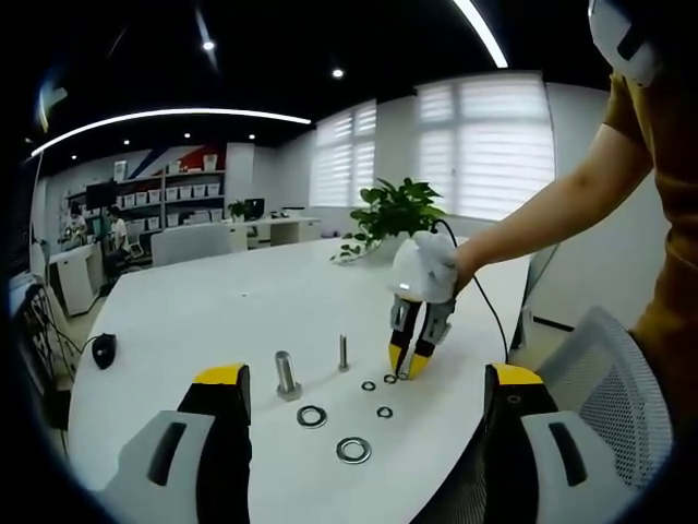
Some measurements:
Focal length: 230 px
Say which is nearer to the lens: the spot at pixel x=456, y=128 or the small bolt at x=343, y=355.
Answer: the small bolt at x=343, y=355
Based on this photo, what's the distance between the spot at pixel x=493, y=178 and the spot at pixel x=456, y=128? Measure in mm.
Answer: about 701 millimeters
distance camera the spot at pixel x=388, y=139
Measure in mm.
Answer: about 2654 millimeters
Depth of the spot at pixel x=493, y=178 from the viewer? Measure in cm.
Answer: about 188.5 centimeters
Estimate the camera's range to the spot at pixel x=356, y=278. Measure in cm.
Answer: about 75.4 centimeters
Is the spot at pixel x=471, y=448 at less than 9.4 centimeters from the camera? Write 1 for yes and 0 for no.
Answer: 0
